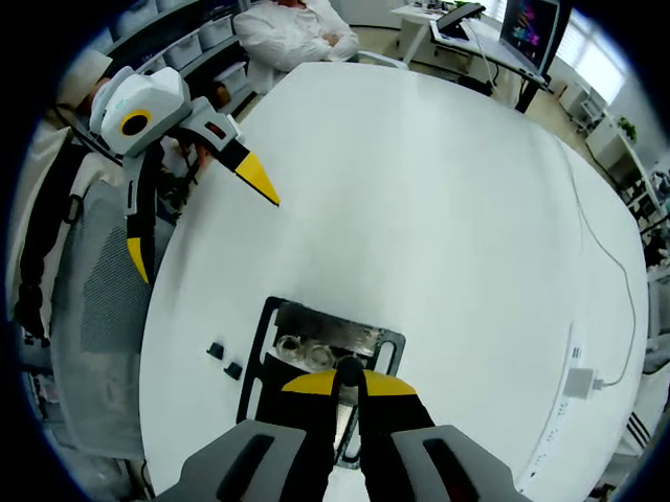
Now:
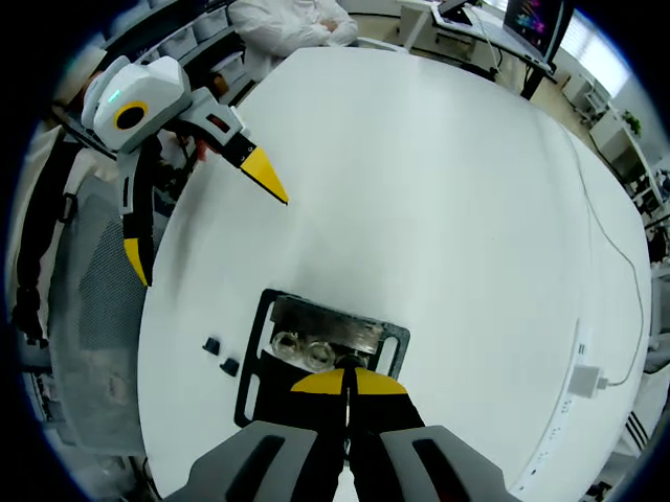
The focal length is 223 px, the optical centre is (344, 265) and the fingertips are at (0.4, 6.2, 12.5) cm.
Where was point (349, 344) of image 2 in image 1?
[348, 347]
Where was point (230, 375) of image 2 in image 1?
[234, 378]
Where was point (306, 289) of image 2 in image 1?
[306, 295]
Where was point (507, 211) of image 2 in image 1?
[499, 222]
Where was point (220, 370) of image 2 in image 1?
[224, 374]
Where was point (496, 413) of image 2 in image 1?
[492, 416]
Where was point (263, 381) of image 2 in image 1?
[266, 384]
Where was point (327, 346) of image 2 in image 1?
[327, 349]
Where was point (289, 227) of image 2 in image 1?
[288, 236]
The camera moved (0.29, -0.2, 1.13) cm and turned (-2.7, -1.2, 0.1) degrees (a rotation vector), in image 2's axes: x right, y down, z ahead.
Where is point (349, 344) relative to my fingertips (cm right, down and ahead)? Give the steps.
In image 1: (348, 347)
Lens distortion: small
Corrected for the turn = (348, 347) rotated by (2.7, 1.2, -0.1) degrees = (353, 335)
Parallax in y = 335 - 344 = -9 px, too small to triangulate
Depth by eye ≈ 14.3 cm
Right of the camera ≈ 0.3 cm
Down from the camera ≈ 5.3 cm
From the fingertips = (right, down, depth) - fingertips = (0.3, 5.3, 14.3) - (0.4, 6.2, 12.5) = (-0.1, -0.9, 1.8) cm
Between the fingers? no
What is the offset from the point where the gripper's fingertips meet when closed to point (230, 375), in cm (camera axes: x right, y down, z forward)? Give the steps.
In image 1: (234, 378)
Lens distortion: too large to triangulate
Depth by eye ≈ 17.3 cm
Right of the camera ≈ -10.9 cm
Down from the camera ≈ 10.5 cm
From the fingertips = (right, down, depth) - fingertips = (-10.9, 10.5, 17.3) - (0.4, 6.2, 12.5) = (-11.3, 4.3, 4.8) cm
Between the fingers? no
